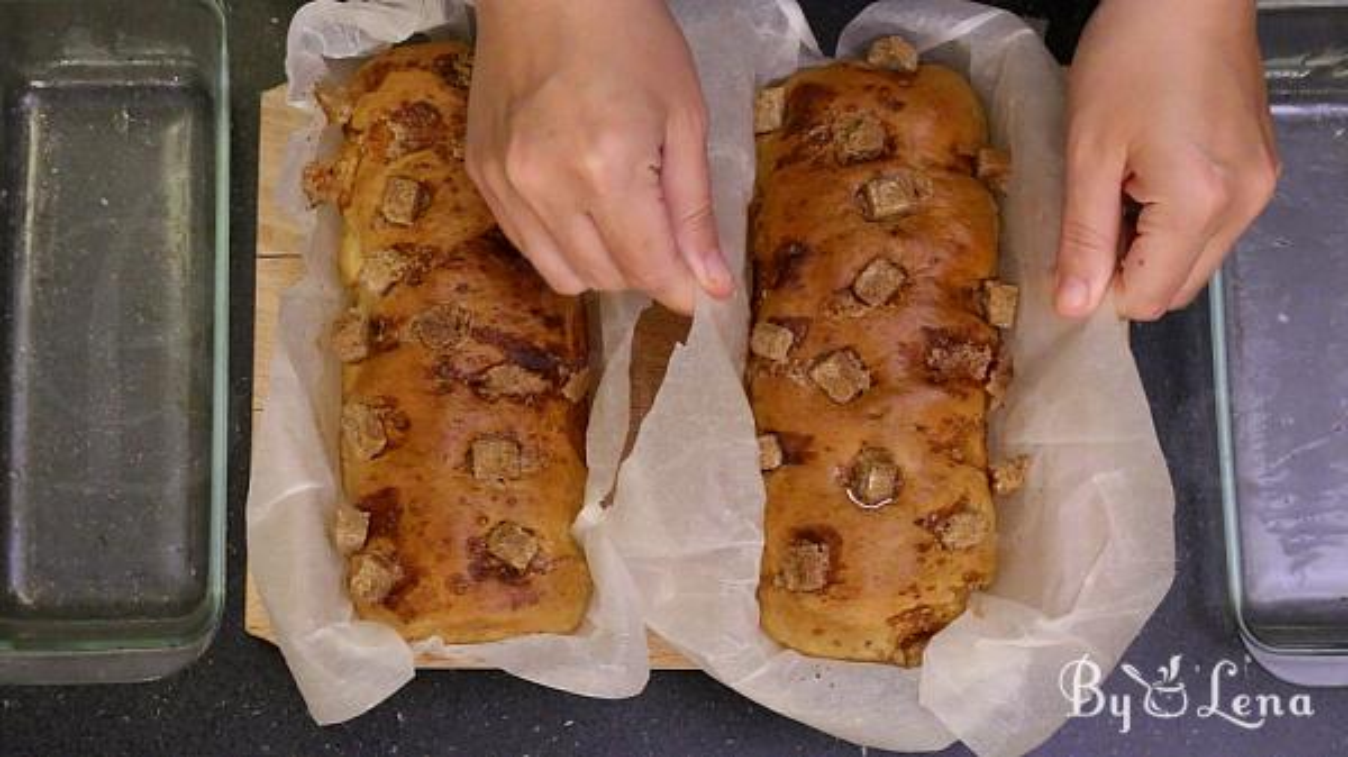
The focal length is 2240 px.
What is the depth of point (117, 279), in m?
0.988
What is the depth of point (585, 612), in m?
0.900
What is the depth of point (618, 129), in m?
0.779
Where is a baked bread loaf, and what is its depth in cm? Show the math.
Location: (875, 353)
Edge pixels: (870, 659), (884, 39)
Size in the image = √((884 - 870)² + (659 - 39)²) = 620 px
Real size ≈ 24.2 cm
Depth = focal length × real size / size in the image = 2240 × 24.2 / 620 = 87.4 cm
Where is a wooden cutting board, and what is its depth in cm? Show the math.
Location: (288, 272)
Edge pixels: (261, 227), (688, 663)
Size in the image = √((688 - 261)² + (663 - 227)²) = 610 px
Real size ≈ 25.5 cm
Depth = focal length × real size / size in the image = 2240 × 25.5 / 610 = 93.6 cm
